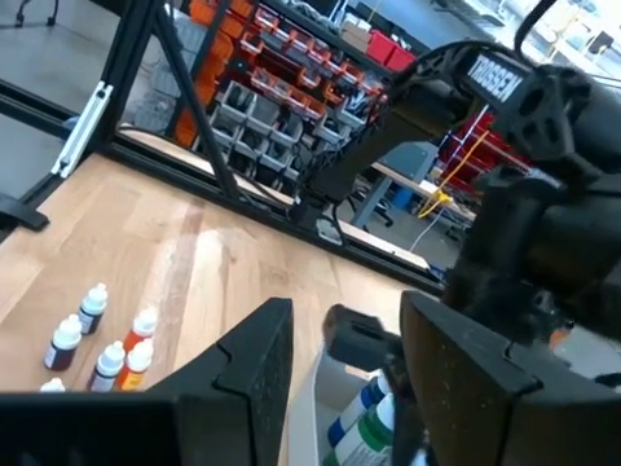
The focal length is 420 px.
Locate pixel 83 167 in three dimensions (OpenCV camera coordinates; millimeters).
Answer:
(-316, -91, 578)

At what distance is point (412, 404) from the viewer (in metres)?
0.255

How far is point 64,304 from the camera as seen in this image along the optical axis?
371mm

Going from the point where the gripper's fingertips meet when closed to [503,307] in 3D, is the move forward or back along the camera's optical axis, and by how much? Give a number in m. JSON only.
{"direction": "forward", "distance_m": 0.130}

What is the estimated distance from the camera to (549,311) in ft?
0.776

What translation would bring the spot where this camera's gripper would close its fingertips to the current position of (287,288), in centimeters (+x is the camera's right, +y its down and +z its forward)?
(-4.2, 5.8, 48.2)

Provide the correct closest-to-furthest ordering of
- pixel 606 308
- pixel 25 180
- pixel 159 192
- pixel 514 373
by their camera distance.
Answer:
pixel 514 373
pixel 606 308
pixel 159 192
pixel 25 180

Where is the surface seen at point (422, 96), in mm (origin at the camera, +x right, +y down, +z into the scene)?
(124, -152, 467)

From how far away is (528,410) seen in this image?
0.181 feet

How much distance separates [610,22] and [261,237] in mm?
5172

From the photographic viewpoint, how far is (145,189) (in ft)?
2.026

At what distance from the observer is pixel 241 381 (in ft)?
0.202

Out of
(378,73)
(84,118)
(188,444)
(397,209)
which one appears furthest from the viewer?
(397,209)

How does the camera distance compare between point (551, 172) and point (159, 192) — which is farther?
point (159, 192)

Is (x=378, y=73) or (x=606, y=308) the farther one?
(x=378, y=73)

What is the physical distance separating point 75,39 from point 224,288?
4.111 m

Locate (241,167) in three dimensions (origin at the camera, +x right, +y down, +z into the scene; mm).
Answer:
(-373, -351, 2258)

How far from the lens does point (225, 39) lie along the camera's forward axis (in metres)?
2.236

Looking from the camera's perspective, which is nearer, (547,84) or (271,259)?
(547,84)

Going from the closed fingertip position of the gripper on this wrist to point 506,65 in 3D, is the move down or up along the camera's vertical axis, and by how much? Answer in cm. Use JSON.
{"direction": "up", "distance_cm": 14.5}

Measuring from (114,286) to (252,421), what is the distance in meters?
0.407

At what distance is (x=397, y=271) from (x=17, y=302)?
63.7cm

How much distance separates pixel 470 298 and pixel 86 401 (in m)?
0.240

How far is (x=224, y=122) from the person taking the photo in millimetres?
2217

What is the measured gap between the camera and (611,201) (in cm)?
19.8

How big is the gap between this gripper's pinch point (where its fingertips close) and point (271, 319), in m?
0.029

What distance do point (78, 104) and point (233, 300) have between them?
2609 millimetres
